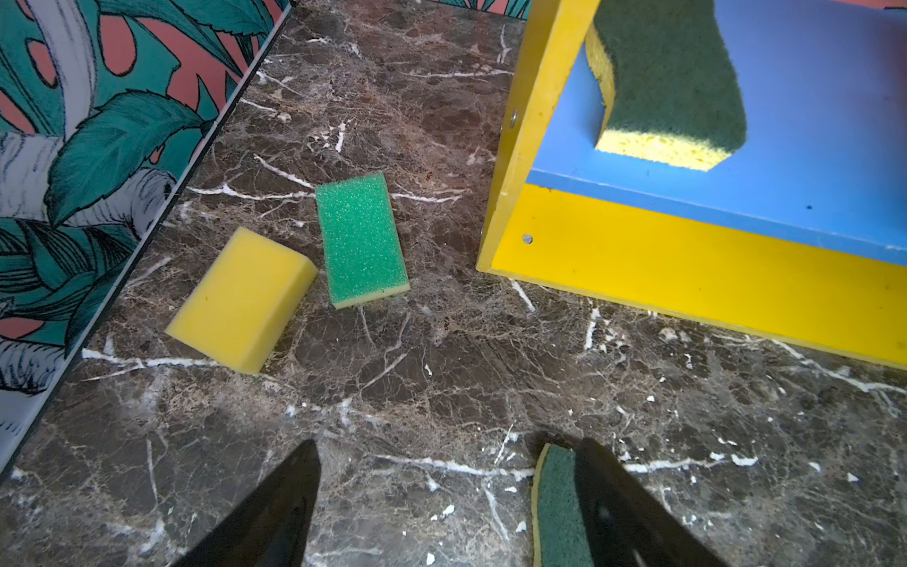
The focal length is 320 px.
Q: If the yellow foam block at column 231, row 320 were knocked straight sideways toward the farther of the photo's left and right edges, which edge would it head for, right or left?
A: right
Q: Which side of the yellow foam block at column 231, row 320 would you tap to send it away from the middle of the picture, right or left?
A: right
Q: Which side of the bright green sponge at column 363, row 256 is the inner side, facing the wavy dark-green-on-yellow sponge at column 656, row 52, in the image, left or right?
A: right
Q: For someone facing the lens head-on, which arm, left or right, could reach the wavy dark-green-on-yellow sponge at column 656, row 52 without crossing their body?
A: left
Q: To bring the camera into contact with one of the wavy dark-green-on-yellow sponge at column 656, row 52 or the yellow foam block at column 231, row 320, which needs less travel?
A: the wavy dark-green-on-yellow sponge
